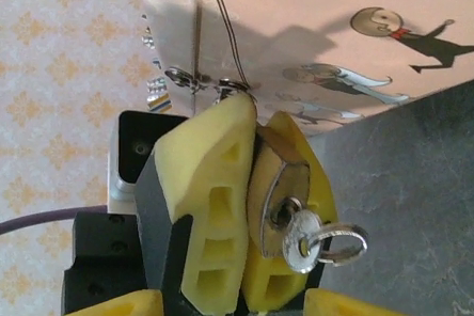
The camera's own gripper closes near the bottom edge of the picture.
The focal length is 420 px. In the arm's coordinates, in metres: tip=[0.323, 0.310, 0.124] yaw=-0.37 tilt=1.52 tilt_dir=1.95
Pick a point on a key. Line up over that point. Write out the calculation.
Key: at (293, 225)
Going straight down, the gripper lands: right of the image
Error right in the image ≈ -0.009 m
Error up in the image ≈ 0.021 m
Image right, in the arm's axes = (cos(yaw), sin(yaw)) = (cos(-0.37), sin(-0.37)) = (0.932, -0.362)
Image up, in the arm's axes = (-sin(yaw), cos(yaw)) = (0.362, 0.932)
Move = error right × image right + error up × image up = -0.009 × (0.932, -0.362) + 0.021 × (0.362, 0.932) = (-0.001, 0.023) m
New position = tip + move = (0.323, 0.310) + (-0.001, 0.023) = (0.322, 0.333) m
Distance to move = √((-0.001)² + 0.023²) = 0.023 m
Lined up before moving (within 0.02 m)? 0.023 ≥ 0.02, so no
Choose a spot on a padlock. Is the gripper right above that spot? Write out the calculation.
Padlock: at (279, 186)
Going straight down, the gripper lands: right of the image
Error right in the image ≈ -0.003 m
Error up in the image ≈ 0.030 m
Image right, in the arm's axes = (cos(yaw), sin(yaw)) = (cos(-0.37), sin(-0.37)) = (0.932, -0.362)
Image up, in the arm's axes = (-sin(yaw), cos(yaw)) = (0.362, 0.932)
Move = error right × image right + error up × image up = -0.003 × (0.932, -0.362) + 0.030 × (0.362, 0.932) = (0.008, 0.029) m
New position = tip + move = (0.323, 0.310) + (0.008, 0.029) = (0.331, 0.339) m
Distance to move = √(0.008² + 0.029²) = 0.030 m
Lined up (within 0.02 m)? 0.030 ≥ 0.02, so no
